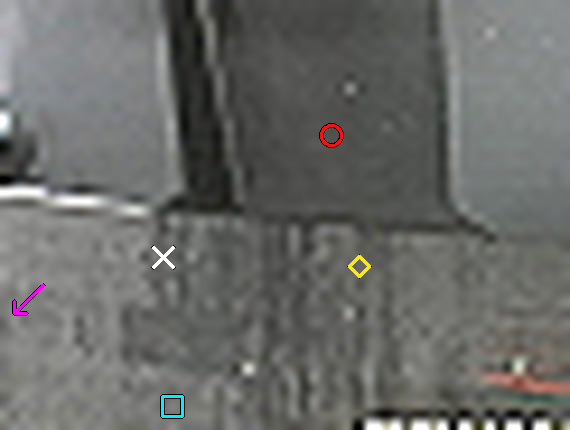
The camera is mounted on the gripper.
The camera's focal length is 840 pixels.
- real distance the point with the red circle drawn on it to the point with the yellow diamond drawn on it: 12.0 inches.
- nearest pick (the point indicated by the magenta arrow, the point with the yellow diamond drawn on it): The point with the yellow diamond drawn on it.
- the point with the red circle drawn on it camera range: 21.8 inches.
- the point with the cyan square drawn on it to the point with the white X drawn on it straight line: 6.5 inches.
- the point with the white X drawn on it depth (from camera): 38.3 inches.
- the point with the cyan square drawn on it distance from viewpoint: 39.2 inches.
